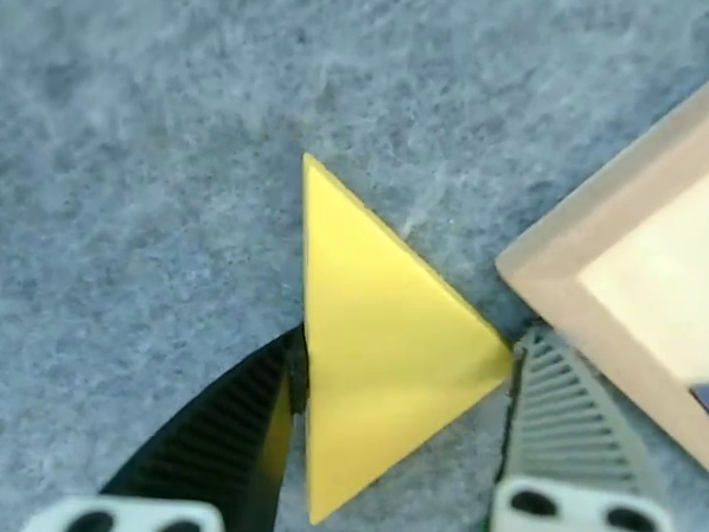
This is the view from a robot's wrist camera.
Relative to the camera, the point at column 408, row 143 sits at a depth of 0.098 m.
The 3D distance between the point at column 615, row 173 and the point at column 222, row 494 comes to 0.088 m.
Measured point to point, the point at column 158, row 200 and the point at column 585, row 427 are 0.085 m apart.
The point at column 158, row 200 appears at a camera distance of 0.100 m.
